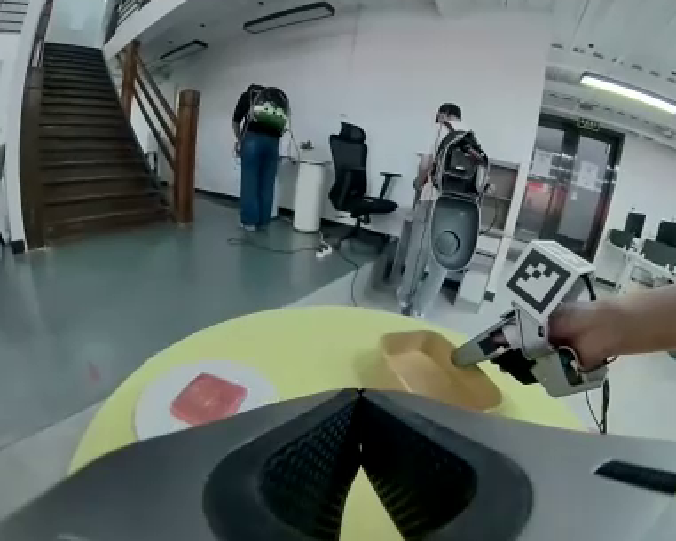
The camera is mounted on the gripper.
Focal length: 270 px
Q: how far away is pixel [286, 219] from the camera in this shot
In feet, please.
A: 10.6
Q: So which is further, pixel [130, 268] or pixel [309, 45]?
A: pixel [309, 45]
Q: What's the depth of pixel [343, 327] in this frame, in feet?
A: 1.5
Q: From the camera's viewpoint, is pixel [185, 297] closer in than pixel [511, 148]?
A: yes
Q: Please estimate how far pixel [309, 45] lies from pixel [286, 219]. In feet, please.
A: 7.2
